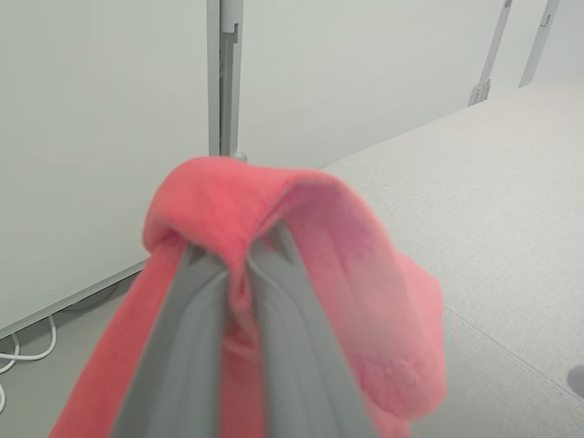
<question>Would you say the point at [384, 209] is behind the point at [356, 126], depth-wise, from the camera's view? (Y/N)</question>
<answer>N</answer>
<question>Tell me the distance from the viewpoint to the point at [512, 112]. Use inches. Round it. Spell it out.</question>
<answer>thirty-two inches</answer>
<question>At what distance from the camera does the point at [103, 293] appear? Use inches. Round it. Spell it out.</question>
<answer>thirty-three inches</answer>
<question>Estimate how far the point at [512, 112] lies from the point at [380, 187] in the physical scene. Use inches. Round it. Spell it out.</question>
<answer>seventeen inches</answer>
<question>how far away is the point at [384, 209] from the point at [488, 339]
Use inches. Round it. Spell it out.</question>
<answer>seven inches</answer>
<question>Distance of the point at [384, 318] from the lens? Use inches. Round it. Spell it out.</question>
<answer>four inches</answer>
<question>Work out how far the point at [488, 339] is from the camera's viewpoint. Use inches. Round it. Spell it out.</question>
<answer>sixteen inches</answer>
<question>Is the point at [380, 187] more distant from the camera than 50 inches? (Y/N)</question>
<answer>N</answer>
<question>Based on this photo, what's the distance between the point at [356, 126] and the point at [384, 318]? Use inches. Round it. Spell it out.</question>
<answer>forty-one inches</answer>
